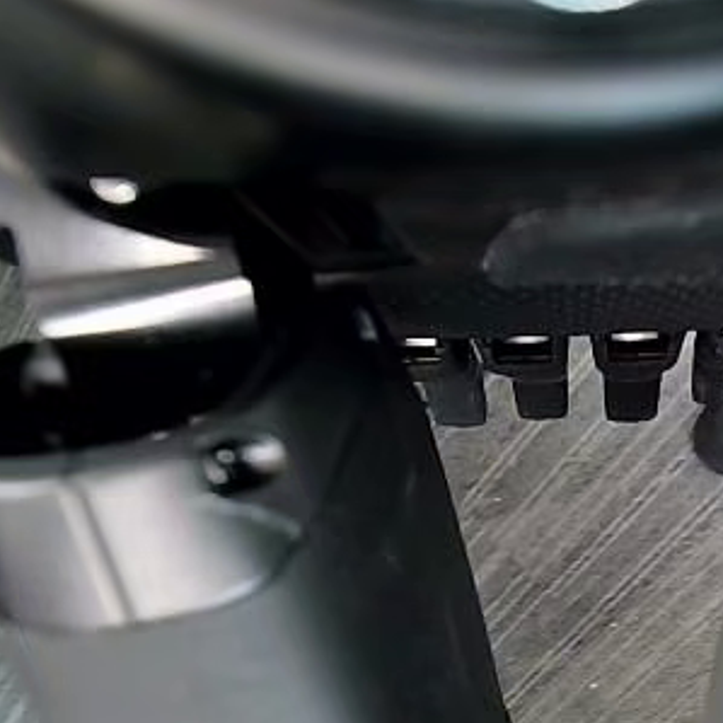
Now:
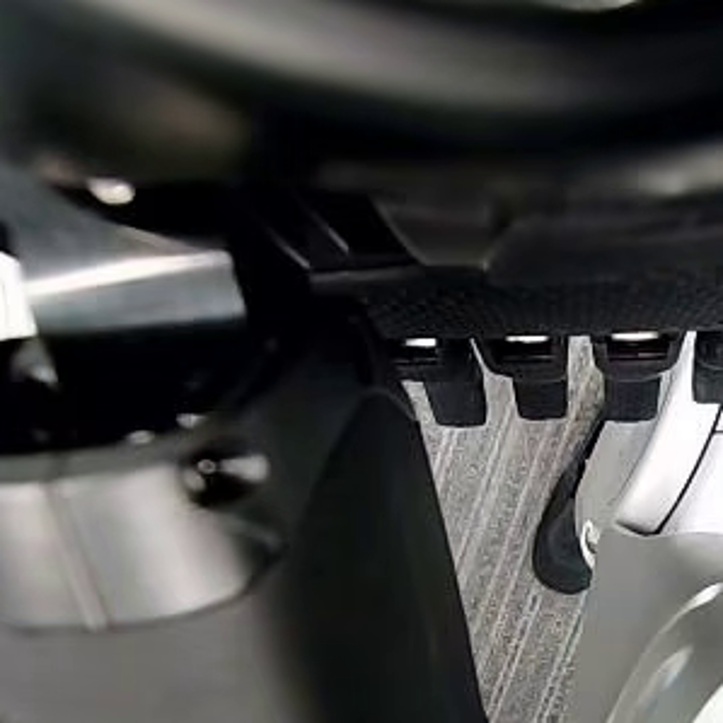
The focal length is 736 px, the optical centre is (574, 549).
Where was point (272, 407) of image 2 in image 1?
on the gripper
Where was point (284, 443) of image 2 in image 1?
on the gripper
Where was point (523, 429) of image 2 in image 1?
out of view
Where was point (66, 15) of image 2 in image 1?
on the gripper
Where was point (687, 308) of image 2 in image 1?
on the gripper
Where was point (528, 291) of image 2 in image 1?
on the gripper
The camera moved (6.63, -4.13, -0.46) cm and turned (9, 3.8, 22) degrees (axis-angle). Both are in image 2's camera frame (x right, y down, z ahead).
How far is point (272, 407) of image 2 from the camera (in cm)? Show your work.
Same point in image 1: it moves with the camera, so can't triangulate
Depth ~ 5.0 cm
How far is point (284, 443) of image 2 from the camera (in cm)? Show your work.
Same point in image 1: it moves with the camera, so can't triangulate
Depth ~ 5.1 cm
